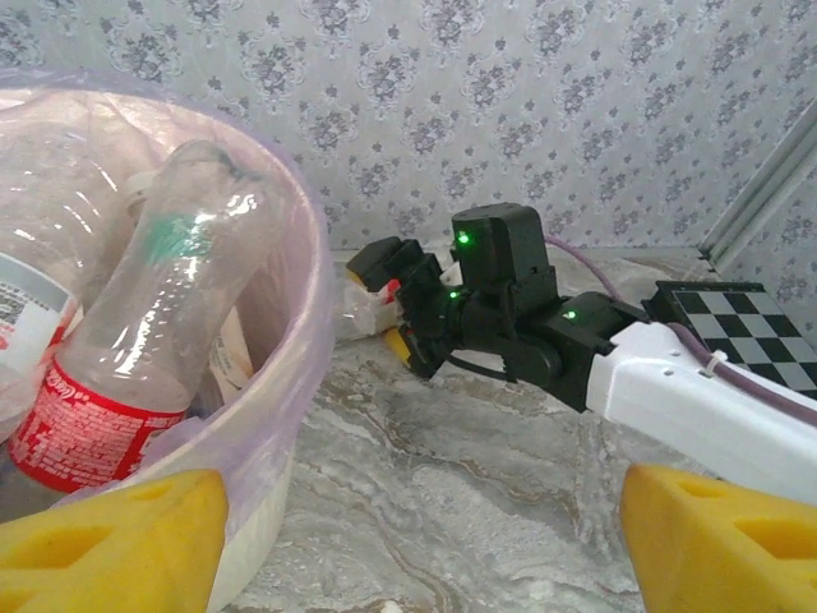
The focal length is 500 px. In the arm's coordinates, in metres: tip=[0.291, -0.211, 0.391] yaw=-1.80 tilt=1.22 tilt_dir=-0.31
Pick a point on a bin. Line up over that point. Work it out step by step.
Bin: pixel (284, 370)
Spot straight below the gripper: below the image
Offset right in the image ~ -0.039 m
Offset up in the image ~ 0.079 m
Image right, in the arm's axes = (cos(yaw), sin(yaw)) = (cos(-1.80), sin(-1.80)) = (-0.227, -0.974)
Image up, in the arm's axes = (-sin(yaw), cos(yaw)) = (0.974, -0.227)
Move = offset right * image right + offset up * image up = -0.039 * (-0.227, -0.974) + 0.079 * (0.974, -0.227) = (0.086, 0.020) m
Target = tip + move = (0.291, -0.211) + (0.086, 0.020) = (0.377, -0.191) m
Length of the move = sqrt(0.086**2 + 0.020**2) = 0.088 m
Lined up already (within 0.02 m)? 0.088 >= 0.02, so no
